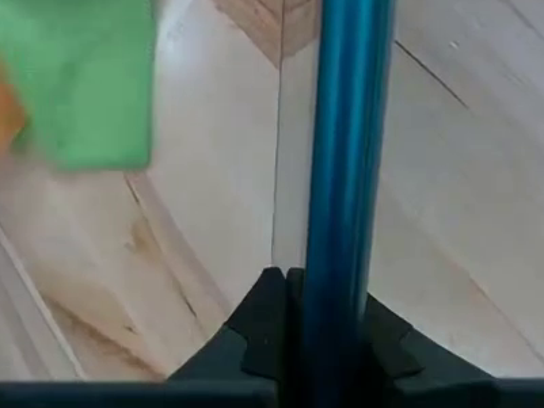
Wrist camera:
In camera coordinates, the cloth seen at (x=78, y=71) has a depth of 24.7 cm.
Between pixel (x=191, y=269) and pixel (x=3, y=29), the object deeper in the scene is pixel (x=3, y=29).
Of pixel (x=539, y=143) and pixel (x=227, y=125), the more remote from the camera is pixel (x=227, y=125).
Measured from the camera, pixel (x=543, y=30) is 15.5 cm away.
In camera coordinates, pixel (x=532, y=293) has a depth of 15.4 cm.
